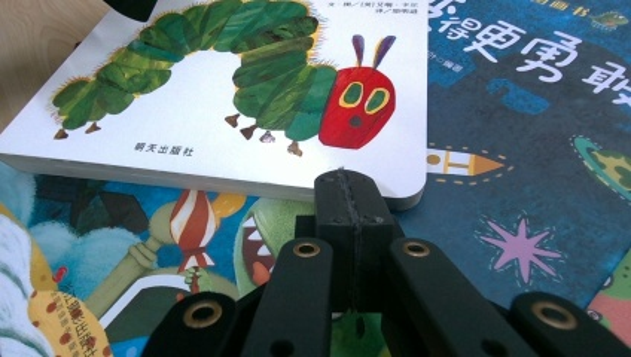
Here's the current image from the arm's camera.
Query: i need the depth for pixel (61,206)
A) 13.5 cm B) 24.7 cm
Result: A) 13.5 cm
Query: Which one is closer to the lens, pixel (533,222) or pixel (42,195), in this image?
A) pixel (42,195) B) pixel (533,222)
Result: B) pixel (533,222)
Query: Which is closest to the camera between pixel (365,241) and pixel (587,238)?
A) pixel (587,238) B) pixel (365,241)
Result: B) pixel (365,241)
Query: When you look at this picture and think about how far things are from the camera, which would you say is nearer, pixel (343,100) or pixel (276,37)?
A) pixel (343,100) B) pixel (276,37)
Result: A) pixel (343,100)
Query: Pixel (343,100) from pixel (587,238), distance?
A) 19.4 cm B) 9.2 cm
Result: B) 9.2 cm
